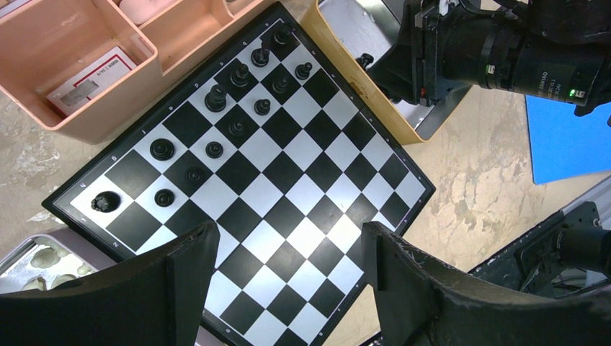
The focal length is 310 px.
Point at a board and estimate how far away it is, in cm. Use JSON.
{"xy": [315, 174], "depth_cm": 32.5}
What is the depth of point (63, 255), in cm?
24.7
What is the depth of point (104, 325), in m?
0.064
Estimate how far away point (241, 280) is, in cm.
29.5
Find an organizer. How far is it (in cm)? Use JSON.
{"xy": [58, 32], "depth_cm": 21.5}
